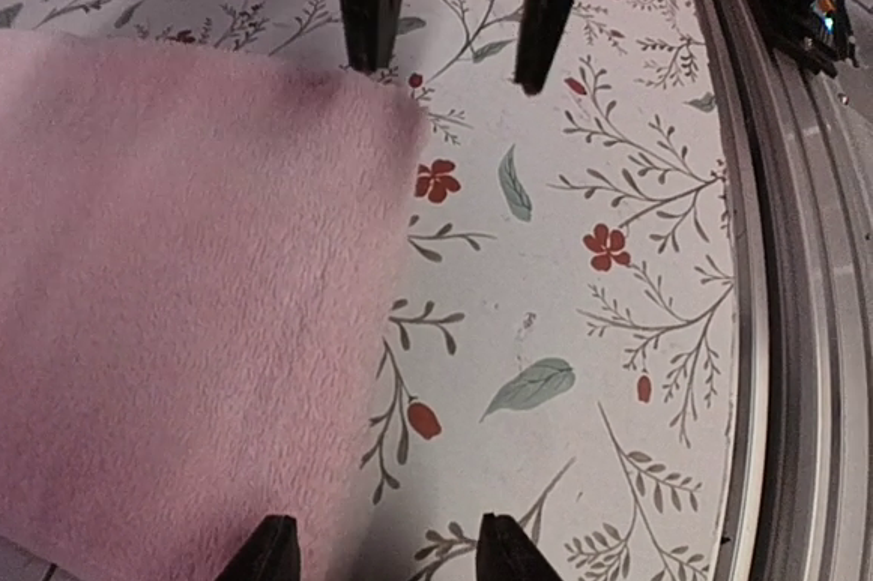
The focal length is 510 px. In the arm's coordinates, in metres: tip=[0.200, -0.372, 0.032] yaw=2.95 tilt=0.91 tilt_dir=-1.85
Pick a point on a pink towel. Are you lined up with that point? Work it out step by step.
Pink towel: pixel (160, 227)
Spot straight below the gripper: (377, 534)
Gap right in the image: about -0.067 m
Gap up in the image: about 0.083 m
Image right, in the arm's axes = (cos(yaw), sin(yaw)) = (cos(2.95), sin(2.95)) = (-0.982, 0.190)
Image up, in the arm's axes = (-sin(yaw), cos(yaw)) = (-0.190, -0.982)
Move = gap right * image right + gap up * image up = -0.067 * (-0.982, 0.190) + 0.083 * (-0.190, -0.982) = (0.050, -0.094) m
New position = tip + move = (0.200, -0.372) + (0.050, -0.094) = (0.250, -0.466) m
Length of the move = sqrt(0.050^2 + (-0.094)^2) = 0.106 m
Lined up (within 0.02 m)? 0.106 >= 0.02, so no
